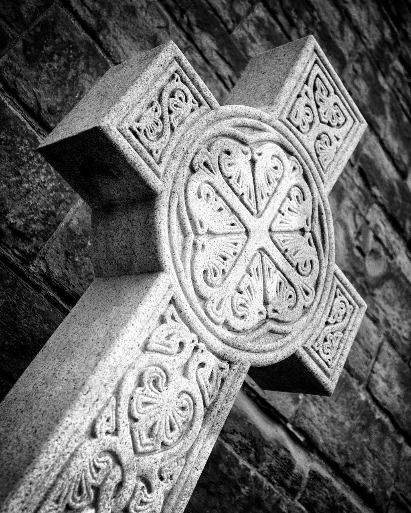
Q1. Compare the depth of the spot at pixel (33,168) and the spot at pixel (269,412). Which is farther?
A1. the spot at pixel (269,412)

Q2. Find out if the circular carved medallion at (248,232) is farther than 2 m from the camera
Yes or no?
A2. no

Q3. distance camera the spot at pixel (296,347)
A rough figure will do.
A3. 1.3 m

Q4. I'd like the distance from the camera to the spot at pixel (170,320). A rough figure will do.
A4. 1.2 m

Q5. Using depth, how far is the spot at pixel (296,347) from the circular carved medallion at (248,232)? A rough figure will do.
A5. 0.2 m

Q6. Straight-line distance, the spot at pixel (170,320) to the spot at pixel (33,168)? A rough figure will do.
A6. 0.4 m

